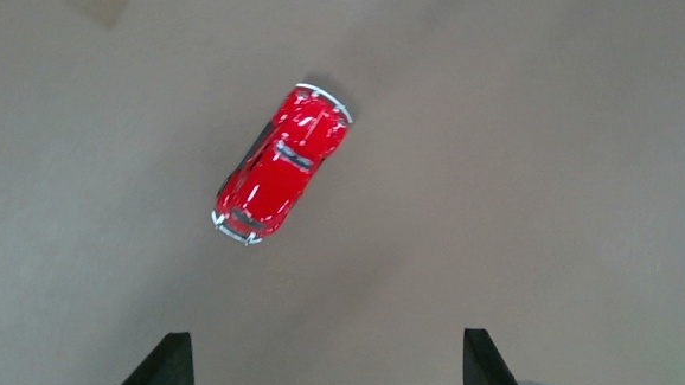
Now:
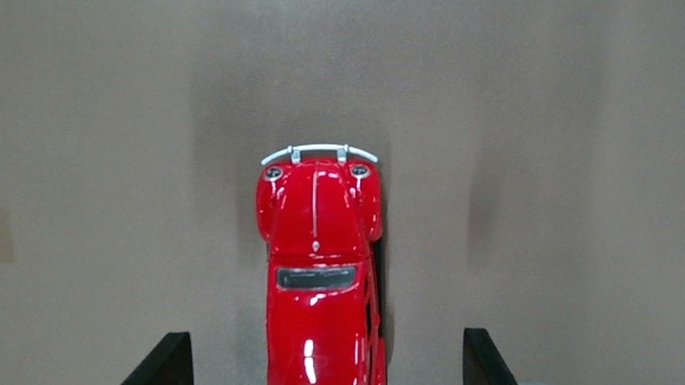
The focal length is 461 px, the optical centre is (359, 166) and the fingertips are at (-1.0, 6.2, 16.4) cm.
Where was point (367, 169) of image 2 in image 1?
[344, 124]
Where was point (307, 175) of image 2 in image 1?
[317, 108]
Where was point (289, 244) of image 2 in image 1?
[290, 134]
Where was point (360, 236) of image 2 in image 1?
[323, 151]
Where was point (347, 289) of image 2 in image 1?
[303, 171]
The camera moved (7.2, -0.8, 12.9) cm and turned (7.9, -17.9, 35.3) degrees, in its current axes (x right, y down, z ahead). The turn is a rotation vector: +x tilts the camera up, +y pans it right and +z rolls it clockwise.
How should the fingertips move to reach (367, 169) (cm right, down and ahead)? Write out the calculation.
Match in image 1: (344, 124)
Lens distortion: small
Without the rotation = (344, 124) rotated by (-7.9, 17.9, -35.3) degrees = (479, 156)
Disparity in x = 479 - 367 = 112 px
Pixels from centre = 479 - 359 = 120 px
Depth = (focal length × move right - pixels from centre × move ahead) / disparity = (461 × 7.2 - 120 × 12.9) / 112 = (3319.2 - 1548) / 112 = 1771.2 / 112 = 15.8 cm
Right of the camera = (x - centre x) × depth / focal length = (367 - 359) × 15.8 / 461 = 0.3 cm
Down from the camera = (y - centre y) × depth / focal length = (169 - 166) × 15.8 / 461 = 0.1 cm
Offset = (right, down, depth) - fingertips = (0.3, 0.1, 15.8) - (-1.0, 6.2, 16.4) = (1.3, -6.1, -0.6) cm
If I closed now, would that point be between the fingertips? no
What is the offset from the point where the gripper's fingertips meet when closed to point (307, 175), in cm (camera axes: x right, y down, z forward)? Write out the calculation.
Match in image 1: (317, 108)
Lens distortion: small
Without the rotation = (317, 108) rotated by (-7.9, 17.9, -35.3) degrees = (447, 160)
Disparity in x = 447 - 307 = 140 px
Pixels from centre = 447 - 359 = 88 px
Depth = (focal length × move right - pixels from centre × move ahead) / disparity = (461 × 7.2 - 88 × 12.9) / 140 = (3319.2 - 1135.2) / 140 = 2184 / 140 = 15.6 cm
Right of the camera = (x - centre x) × depth / focal length = (307 - 359) × 15.6 / 461 = -1.8 cm
Down from the camera = (y - centre y) × depth / focal length = (175 - 166) × 15.6 / 461 = 0.3 cm
Offset = (right, down, depth) - fingertips = (-1.8, 0.3, 15.6) - (-1.0, 6.2, 16.4) = (-0.8, -5.9, -0.8) cm
If I closed now, would that point be between the fingertips? no
